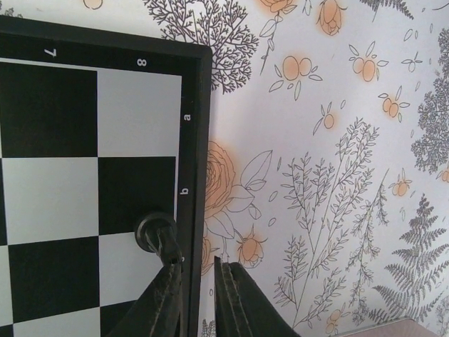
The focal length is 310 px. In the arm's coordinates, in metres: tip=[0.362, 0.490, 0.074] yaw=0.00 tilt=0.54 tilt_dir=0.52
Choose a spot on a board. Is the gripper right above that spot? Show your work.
Board: pixel (51, 123)
Where the gripper would land: (177, 252)
Offset right in the picture: about -0.038 m
Offset up in the picture: about 0.049 m
Picture right, in the arm's axes = (cos(yaw), sin(yaw)) = (cos(0.00), sin(0.00)) = (1.000, 0.000)
Picture up, in the arm's axes = (-sin(yaw), cos(yaw)) = (0.000, 1.000)
Move = offset right * picture right + offset up * picture up = -0.038 * (1.000, 0.000) + 0.049 * (0.000, 1.000) = (-0.038, 0.049) m
New position = tip + move = (0.362, 0.490) + (-0.038, 0.049) = (0.324, 0.539) m
Distance to move = sqrt((-0.038)^2 + 0.049^2) = 0.062 m
Lined up (within 0.02 m)? 0.062 >= 0.02, so no
